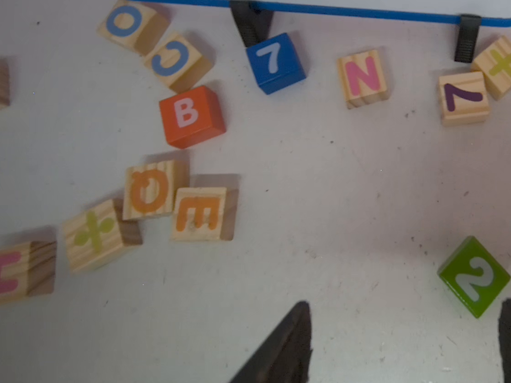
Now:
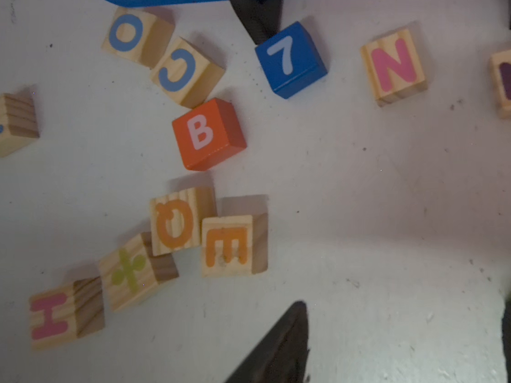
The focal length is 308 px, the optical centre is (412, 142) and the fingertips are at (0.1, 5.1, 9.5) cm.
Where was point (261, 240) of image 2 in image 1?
[231, 212]
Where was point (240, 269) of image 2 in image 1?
[209, 234]
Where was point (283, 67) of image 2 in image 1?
[269, 67]
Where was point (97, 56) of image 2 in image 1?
[88, 39]
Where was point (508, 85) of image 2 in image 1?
[449, 100]
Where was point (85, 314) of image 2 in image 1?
[38, 274]
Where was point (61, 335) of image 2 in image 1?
[9, 293]
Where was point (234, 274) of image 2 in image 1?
[202, 239]
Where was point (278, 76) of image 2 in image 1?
[264, 74]
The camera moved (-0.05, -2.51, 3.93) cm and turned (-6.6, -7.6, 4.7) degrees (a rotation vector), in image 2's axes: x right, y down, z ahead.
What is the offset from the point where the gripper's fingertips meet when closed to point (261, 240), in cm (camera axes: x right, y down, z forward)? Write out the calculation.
Same point in image 1: (231, 212)
Lens distortion: small
With the camera's turn undone = (231, 212) rotated by (6.6, 7.6, -4.7) degrees = (290, 184)
Parallax in y = 184 - 240 = -56 px
Pixels from centre = 184 - 142 = 42 px
Depth = (focal length * move down - pixels from centre * move ahead) / parallax = (308 * (-2.51) - 42 * 3.93) / (-56) = (-773.08 - 165.06) / (-56) = -938.14 / (-56) = 16.8 cm
Right of the camera ~ -8.3 cm
Down from the camera ~ 5.0 cm
Offset = (right, down, depth) - fingertips = (-8.3, 5.0, 16.8) - (0.1, 5.1, 9.5) = (-8.4, -0.1, 7.3) cm
Between the fingers? no
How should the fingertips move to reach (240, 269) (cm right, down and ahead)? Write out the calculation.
Same point in image 1: (209, 234)
Lens distortion: small
With the camera's turn undone = (209, 234) rotated by (6.6, 7.6, -4.7) degrees = (274, 204)
Parallax in y = 204 - 269 = -65 px
Pixels from centre = 204 - 142 = 62 px
Depth = (focal length * move down - pixels from centre * move ahead) / parallax = (308 * (-2.51) - 62 * 3.93) / (-65) = (-773.08 - 243.66) / (-65) = -1016.74 / (-65) = 15.6 cm
Right of the camera ~ -8.7 cm
Down from the camera ~ 6.1 cm
Offset = (right, down, depth) - fingertips = (-8.7, 6.1, 15.6) - (0.1, 5.1, 9.5) = (-8.8, 1.0, 6.1) cm
Between the fingers? no
